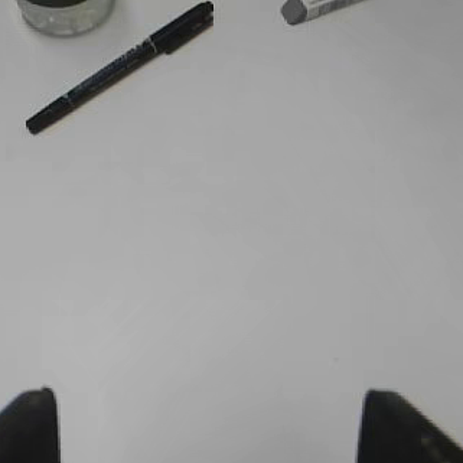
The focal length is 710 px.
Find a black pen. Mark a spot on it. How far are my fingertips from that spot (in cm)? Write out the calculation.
Where the fingertips would meet: at (205, 437), depth: about 12.0 cm
Black pen: at (195, 20), depth: about 44.1 cm
Ahead = object depth - fingertip depth = 44.1 - 12.0 = 32.1 cm
Right of the fingertips: about 0.0 cm
Down from the fingertips: about -17.4 cm
Total distance = sqrt(ahead^2 + right^2 + down^2) = sqrt(32.1^2 + 0.0^2 + (-17.4)^2) = 36.5 cm
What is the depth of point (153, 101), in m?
0.423
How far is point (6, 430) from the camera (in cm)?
10.0
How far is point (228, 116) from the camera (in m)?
0.418
